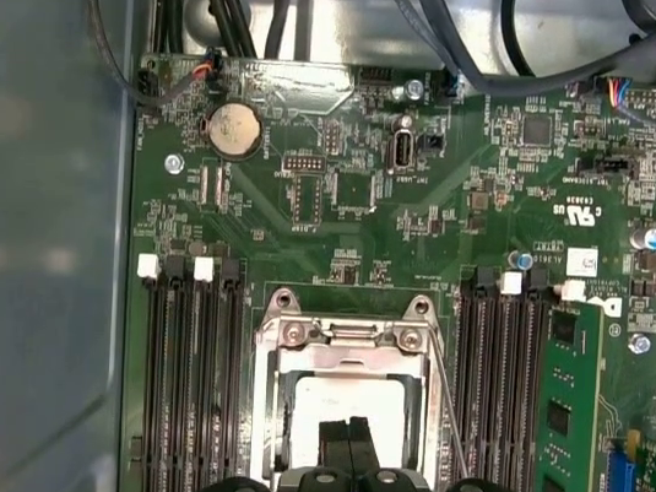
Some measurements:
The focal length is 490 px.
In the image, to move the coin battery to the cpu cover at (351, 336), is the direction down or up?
down
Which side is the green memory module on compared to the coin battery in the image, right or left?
right
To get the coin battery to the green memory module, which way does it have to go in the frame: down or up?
down
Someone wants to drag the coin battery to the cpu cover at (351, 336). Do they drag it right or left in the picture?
right
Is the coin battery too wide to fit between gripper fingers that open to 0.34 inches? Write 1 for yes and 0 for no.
1
